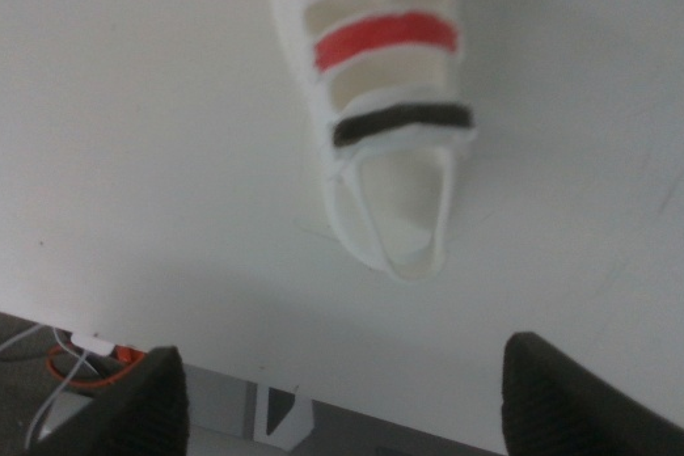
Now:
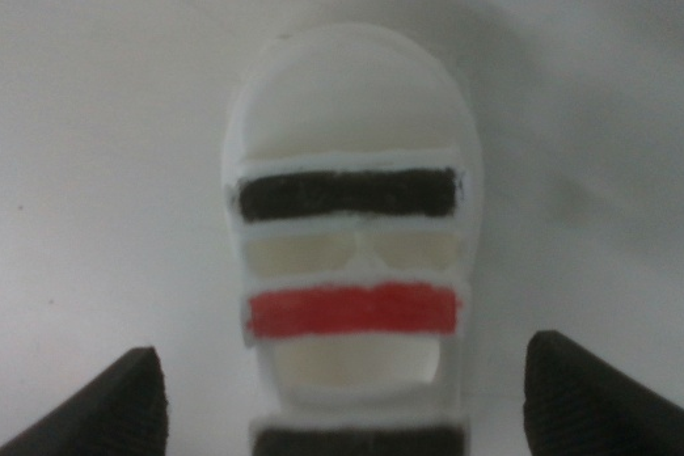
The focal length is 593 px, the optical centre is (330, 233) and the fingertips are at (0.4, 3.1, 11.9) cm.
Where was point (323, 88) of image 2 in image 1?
out of view
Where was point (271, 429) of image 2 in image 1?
[344, 120]
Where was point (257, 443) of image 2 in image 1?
[335, 133]
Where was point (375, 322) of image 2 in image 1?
[407, 36]
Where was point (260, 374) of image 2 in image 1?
[328, 100]
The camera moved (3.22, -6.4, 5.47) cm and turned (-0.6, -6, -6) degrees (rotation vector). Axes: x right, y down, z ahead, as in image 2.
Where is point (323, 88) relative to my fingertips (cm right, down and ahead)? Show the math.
Match in image 1: out of view, so can't triangulate
Depth by eye ~ 10.0 cm
Right of the camera = (x - centre x) * depth / focal length = (323 - 330) * 10.0 / 593 = -0.1 cm
Down from the camera = (y - centre y) * depth / focal length = (88 - 233) * 10.0 / 593 = -2.4 cm
From the fingertips = (right, down, depth) - fingertips = (-0.1, -2.4, 10.0) - (0.4, 3.1, 11.9) = (-0.5, -5.5, -1.9) cm
Is that point where the fingertips would close? no
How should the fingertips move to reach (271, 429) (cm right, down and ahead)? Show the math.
Match in image 1: (344, 120)
Lens distortion: small
Corrected for the turn = (344, 120) rotated by (0.6, 6, 6) degrees = (419, 118)
Parallax in y = 118 - 429 = -311 px
Pixels from centre = 118 - 233 = -115 px
Depth = (focal length * move down - pixels from centre * move ahead) / parallax = (593 * (-6.4) - (-115) * 5.47) / (-311) = (-3795.2 - (-629.05)) / (-311) = -3166.15 / (-311) = 10.2 cm
Right of the camera = (x - centre x) * depth / focal length = (271 - 330) * 10.2 / 593 = -1.0 cm
Down from the camera = (y - centre y) * depth / focal length = (429 - 233) * 10.2 / 593 = 3.4 cm
From the fingertips = (right, down, depth) - fingertips = (-1.0, 3.4, 10.2) - (0.4, 3.1, 11.9) = (-1.4, 0.3, -1.7) cm
Is that point where the fingertips would close? yes
